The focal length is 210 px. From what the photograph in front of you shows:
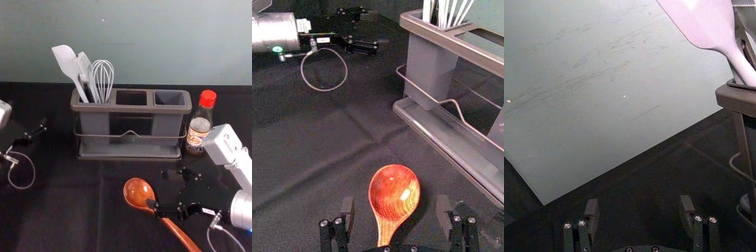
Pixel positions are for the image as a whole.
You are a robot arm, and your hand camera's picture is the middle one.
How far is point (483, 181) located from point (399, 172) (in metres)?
0.110

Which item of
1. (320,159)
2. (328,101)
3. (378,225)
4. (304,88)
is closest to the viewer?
(378,225)

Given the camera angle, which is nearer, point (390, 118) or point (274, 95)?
point (390, 118)

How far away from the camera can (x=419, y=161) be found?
1.003ft

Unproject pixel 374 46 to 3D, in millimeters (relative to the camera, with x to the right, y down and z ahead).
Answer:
(-5, -133, 345)

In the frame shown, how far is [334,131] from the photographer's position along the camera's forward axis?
35.0cm

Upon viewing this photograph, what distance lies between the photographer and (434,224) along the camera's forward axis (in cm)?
24.2

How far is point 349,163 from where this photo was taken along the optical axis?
12.13 inches

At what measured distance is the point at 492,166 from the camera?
0.929 feet

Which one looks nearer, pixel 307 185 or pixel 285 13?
pixel 307 185

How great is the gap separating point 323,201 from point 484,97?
0.351 metres

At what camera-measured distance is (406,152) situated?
318mm

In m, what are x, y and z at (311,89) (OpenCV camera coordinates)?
(-0.137, -0.075, 0.428)

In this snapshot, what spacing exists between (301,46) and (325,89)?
0.099m

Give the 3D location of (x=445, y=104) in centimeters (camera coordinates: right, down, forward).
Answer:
(12.8, -4.0, 38.7)

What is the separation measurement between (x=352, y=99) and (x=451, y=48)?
23.0cm

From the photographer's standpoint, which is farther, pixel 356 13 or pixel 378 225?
pixel 356 13

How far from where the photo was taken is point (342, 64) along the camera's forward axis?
49.5 cm

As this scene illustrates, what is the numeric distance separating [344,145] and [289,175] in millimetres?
90

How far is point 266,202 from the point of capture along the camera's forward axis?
0.870ft

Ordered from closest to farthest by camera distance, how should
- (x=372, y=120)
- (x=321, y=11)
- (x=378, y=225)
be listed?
(x=378, y=225) → (x=372, y=120) → (x=321, y=11)

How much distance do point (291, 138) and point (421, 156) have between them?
0.699 ft

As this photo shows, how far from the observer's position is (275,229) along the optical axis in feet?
0.795
